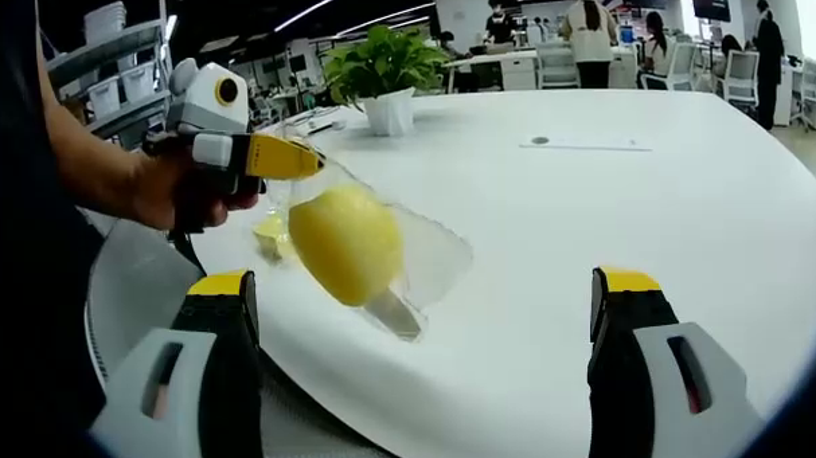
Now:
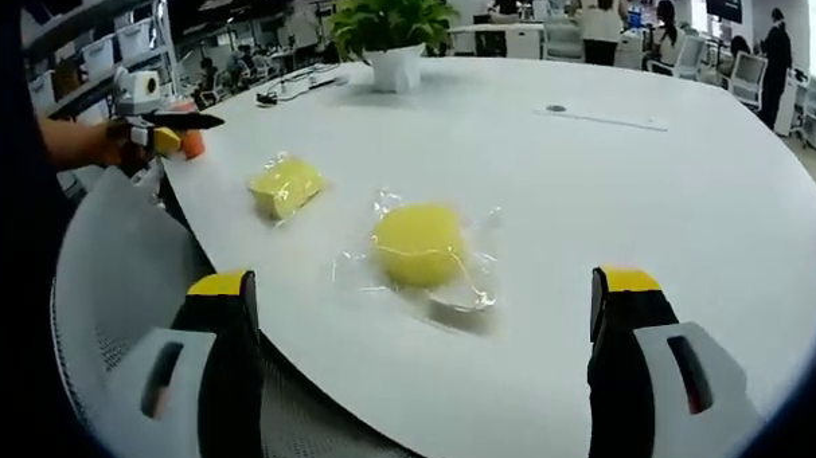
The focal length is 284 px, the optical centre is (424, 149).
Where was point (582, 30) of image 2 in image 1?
[575, 53]
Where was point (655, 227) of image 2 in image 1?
[628, 250]
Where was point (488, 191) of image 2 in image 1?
[468, 227]
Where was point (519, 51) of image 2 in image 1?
[515, 80]
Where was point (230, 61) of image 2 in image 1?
hidden
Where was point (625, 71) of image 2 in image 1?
[612, 92]
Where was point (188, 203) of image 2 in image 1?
[199, 244]
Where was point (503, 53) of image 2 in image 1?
[500, 83]
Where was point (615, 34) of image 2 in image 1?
[606, 53]
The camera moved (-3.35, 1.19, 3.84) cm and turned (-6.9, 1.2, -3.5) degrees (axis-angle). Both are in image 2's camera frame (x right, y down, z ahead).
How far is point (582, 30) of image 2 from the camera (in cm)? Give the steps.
In image 1: (575, 53)
Lens distortion: too large to triangulate
Depth ~ 220.6 cm
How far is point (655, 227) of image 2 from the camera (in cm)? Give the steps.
In image 1: (628, 250)
Lens distortion: too large to triangulate
Depth ~ 22.4 cm
